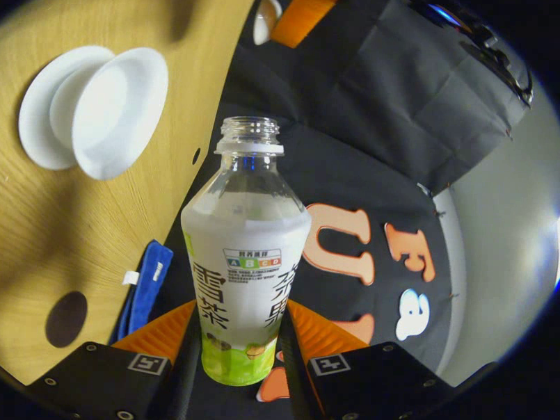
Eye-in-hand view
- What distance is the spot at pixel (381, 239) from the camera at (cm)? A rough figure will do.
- 73 centimetres
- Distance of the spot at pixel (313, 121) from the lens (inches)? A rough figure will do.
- 36 inches
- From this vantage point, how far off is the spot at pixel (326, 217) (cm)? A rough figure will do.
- 70 centimetres
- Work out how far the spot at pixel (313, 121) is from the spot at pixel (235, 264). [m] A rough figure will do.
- 0.96 metres
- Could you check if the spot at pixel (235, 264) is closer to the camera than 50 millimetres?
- no
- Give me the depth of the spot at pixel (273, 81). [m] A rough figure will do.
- 0.78 metres
